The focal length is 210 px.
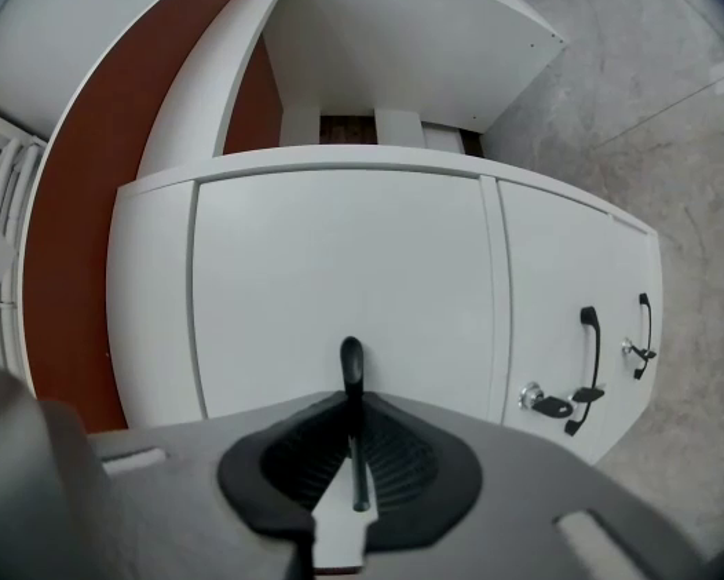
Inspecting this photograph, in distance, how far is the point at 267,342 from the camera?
0.10 metres

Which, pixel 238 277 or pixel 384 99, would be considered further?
pixel 384 99

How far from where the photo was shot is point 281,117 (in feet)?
1.73

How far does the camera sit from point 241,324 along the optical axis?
0.339 ft

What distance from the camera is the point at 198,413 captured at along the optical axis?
0.323 feet

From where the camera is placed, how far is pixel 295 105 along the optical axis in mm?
519

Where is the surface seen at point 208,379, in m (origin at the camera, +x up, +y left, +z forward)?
(-0.053, 0.090, 0.100)

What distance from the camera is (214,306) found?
102 mm

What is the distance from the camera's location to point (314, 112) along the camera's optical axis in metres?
0.55

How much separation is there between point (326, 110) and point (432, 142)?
15.19 inches

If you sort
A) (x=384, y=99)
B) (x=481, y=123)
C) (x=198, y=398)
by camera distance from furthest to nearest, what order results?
(x=481, y=123)
(x=384, y=99)
(x=198, y=398)

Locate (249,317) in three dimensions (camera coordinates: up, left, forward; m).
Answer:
(-0.015, 0.061, 0.104)

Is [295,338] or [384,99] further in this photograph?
[384,99]

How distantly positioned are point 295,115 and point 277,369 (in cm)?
76.6

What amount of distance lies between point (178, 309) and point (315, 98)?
730mm

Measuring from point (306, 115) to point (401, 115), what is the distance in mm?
312

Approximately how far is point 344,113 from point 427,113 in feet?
0.93

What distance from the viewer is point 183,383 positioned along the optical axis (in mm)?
95

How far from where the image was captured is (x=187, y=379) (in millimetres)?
96

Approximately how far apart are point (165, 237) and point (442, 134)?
0.89m

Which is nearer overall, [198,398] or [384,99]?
[198,398]

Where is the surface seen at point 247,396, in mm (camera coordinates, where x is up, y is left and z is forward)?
(-61, 65, 102)

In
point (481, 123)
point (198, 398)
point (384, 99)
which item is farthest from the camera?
point (481, 123)
